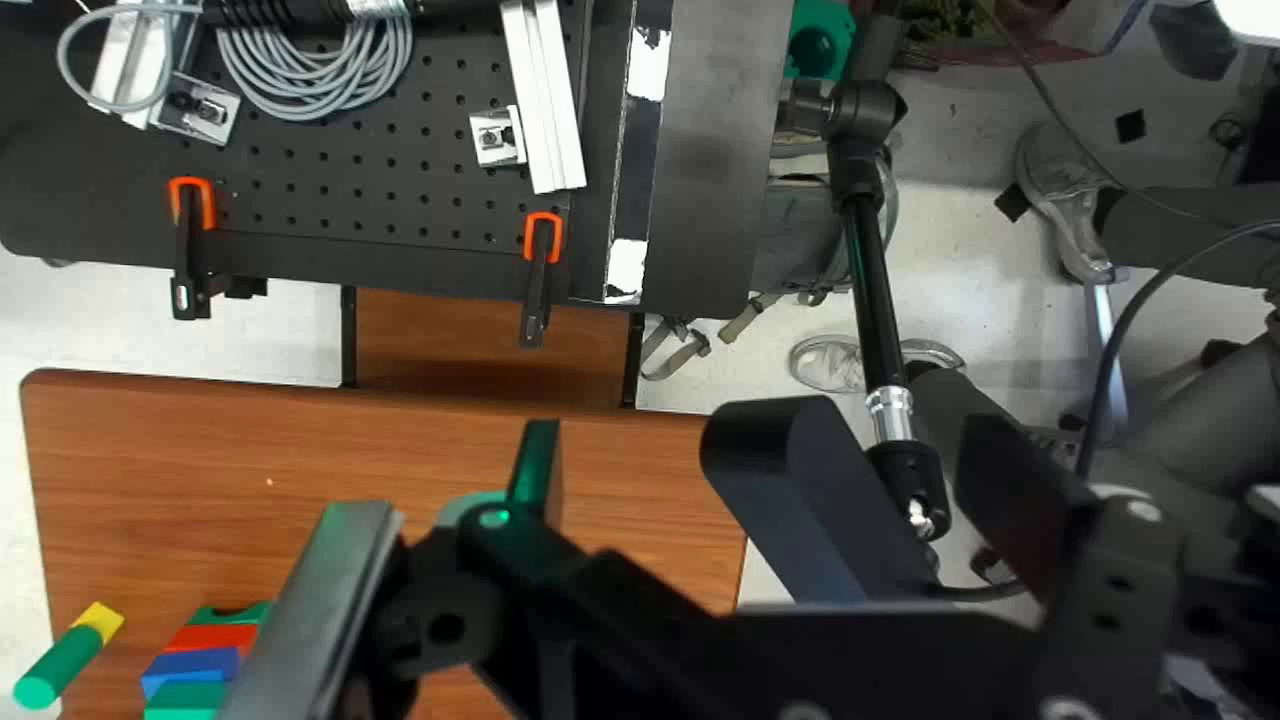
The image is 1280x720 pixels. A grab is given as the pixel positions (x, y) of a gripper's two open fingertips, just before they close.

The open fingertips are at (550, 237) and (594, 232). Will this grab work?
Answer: No

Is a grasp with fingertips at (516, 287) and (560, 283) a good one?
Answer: Yes

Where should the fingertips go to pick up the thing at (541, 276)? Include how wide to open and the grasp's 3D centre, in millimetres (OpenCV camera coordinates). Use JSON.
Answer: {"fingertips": [[516, 275], [563, 280]], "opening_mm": 37, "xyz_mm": [-82, -69, 595]}

